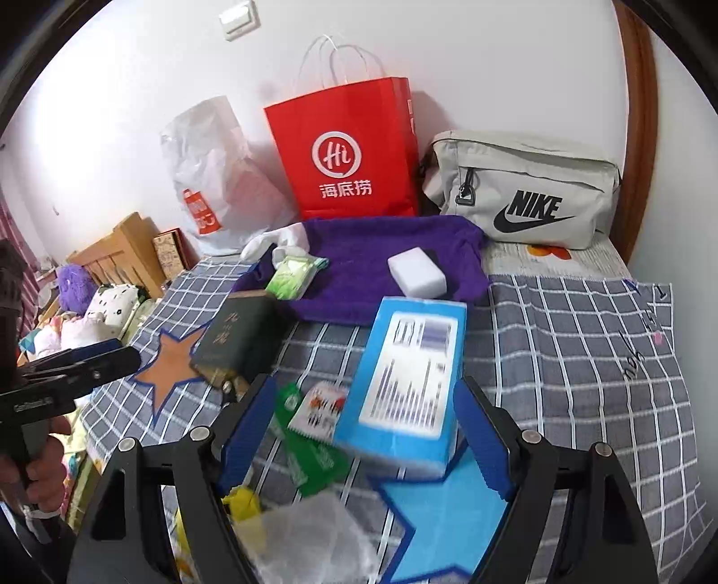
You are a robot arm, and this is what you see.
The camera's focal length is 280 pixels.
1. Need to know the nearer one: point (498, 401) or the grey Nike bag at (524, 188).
Point (498, 401).
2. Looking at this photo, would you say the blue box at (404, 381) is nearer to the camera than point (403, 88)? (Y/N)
Y
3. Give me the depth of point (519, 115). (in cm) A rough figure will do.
About 37 cm from the camera.
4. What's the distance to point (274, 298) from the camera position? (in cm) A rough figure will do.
33 cm from the camera.
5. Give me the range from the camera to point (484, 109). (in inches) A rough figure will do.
15 in, roughly.
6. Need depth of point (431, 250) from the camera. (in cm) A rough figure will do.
Depth: 42 cm.
